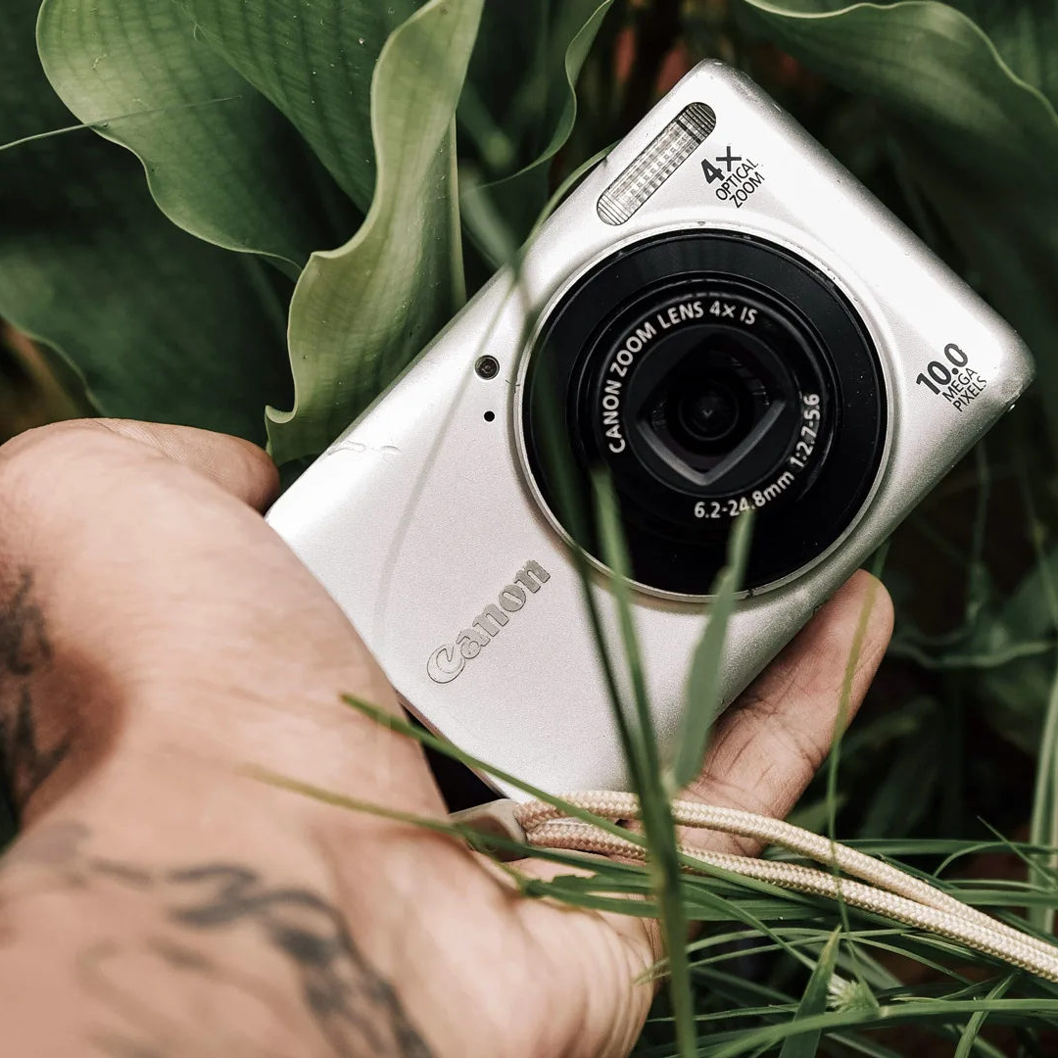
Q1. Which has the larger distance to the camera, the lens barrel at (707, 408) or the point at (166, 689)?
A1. the lens barrel at (707, 408)

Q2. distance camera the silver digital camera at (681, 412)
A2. 21.1 centimetres

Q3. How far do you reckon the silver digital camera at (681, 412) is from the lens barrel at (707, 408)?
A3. 0.4 centimetres

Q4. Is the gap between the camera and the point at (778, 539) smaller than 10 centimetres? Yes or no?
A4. no

